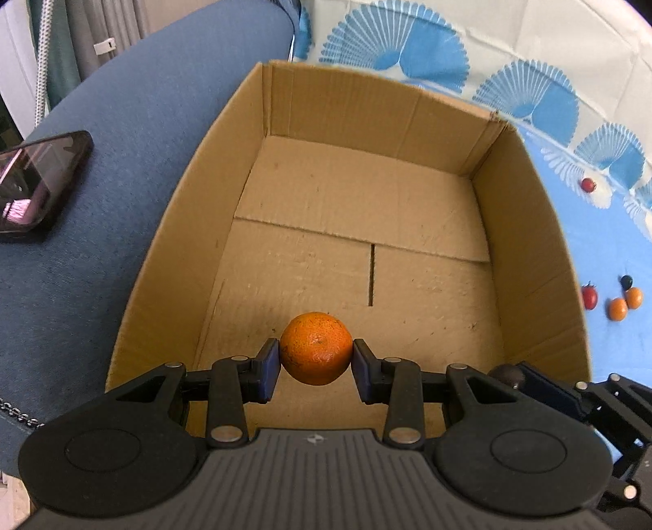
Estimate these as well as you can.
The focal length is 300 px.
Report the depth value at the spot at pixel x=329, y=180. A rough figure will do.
Measured from the camera, the spot at pixel x=329, y=180 is 31 cm away.
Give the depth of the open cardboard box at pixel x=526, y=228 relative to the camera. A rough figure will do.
Looking through the camera, the open cardboard box at pixel x=526, y=228 is about 23 cm away.
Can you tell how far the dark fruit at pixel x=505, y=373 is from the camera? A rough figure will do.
In this image, the depth of the dark fruit at pixel x=505, y=373 is roughly 14 cm.
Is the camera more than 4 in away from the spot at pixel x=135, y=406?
no
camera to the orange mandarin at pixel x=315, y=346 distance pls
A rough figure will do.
Along the camera's viewing axis, the orange mandarin at pixel x=315, y=346 is 13 cm out.
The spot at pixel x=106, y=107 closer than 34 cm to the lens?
yes
